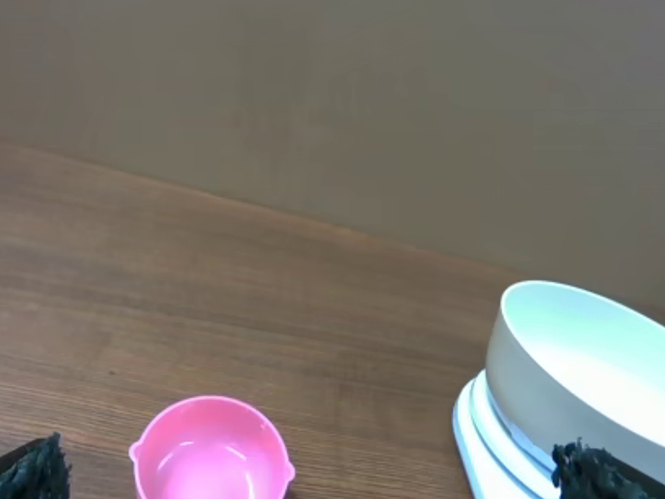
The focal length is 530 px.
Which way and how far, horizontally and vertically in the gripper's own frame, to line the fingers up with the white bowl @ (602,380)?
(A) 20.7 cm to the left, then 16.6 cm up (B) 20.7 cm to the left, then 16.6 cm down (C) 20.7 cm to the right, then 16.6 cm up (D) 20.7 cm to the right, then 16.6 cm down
(D) 20.7 cm to the right, then 16.6 cm down
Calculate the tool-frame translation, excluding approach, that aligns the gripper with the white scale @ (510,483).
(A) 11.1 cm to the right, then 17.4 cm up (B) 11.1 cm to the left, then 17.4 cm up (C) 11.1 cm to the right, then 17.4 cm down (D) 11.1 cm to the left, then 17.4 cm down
(C) 11.1 cm to the right, then 17.4 cm down
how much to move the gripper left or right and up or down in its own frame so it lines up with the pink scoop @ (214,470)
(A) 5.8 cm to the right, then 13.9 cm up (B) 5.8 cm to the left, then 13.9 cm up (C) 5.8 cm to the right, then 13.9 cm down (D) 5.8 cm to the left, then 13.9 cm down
(D) 5.8 cm to the left, then 13.9 cm down
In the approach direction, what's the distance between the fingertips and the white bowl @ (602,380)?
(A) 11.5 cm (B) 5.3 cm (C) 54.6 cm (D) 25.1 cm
(D) 25.1 cm
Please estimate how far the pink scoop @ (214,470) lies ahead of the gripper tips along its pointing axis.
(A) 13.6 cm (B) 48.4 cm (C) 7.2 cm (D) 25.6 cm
(A) 13.6 cm
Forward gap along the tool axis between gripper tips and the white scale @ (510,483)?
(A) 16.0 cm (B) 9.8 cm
(A) 16.0 cm
